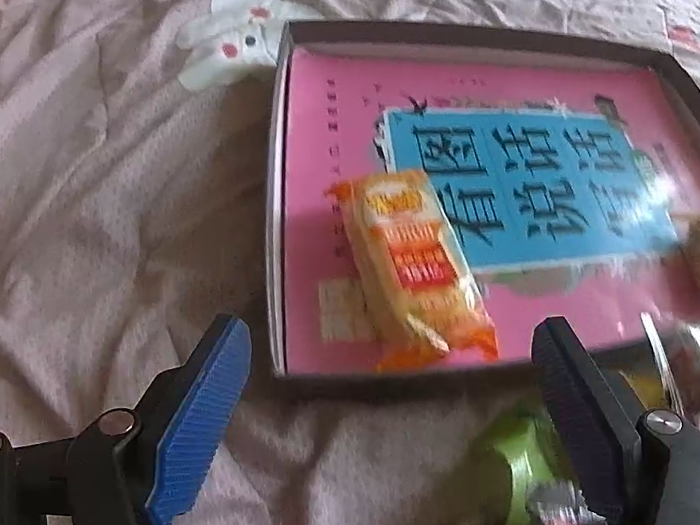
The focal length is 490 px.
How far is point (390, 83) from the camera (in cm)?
31.1
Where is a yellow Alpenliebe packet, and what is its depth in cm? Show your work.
Position in the image: (421, 290)
Edge pixels: (362, 285), (463, 257)
Span in pixels = √((463 − 362)² + (285 − 257)²) = 105 px
Actual span ≈ 4.5 cm
Depth = focal length × actual span ÷ span in pixels = 490 × 4.5 ÷ 105 = 21.0 cm
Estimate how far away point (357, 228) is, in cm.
21.4
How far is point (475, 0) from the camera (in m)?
0.425
